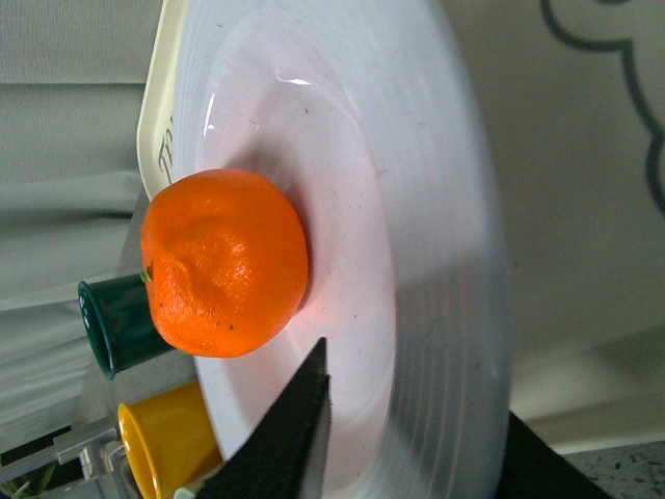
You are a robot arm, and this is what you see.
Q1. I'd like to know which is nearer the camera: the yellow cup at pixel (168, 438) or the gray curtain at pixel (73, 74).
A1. The gray curtain, by the look of it.

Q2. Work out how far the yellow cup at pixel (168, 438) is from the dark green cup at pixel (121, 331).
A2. Looks like 0.082 m.

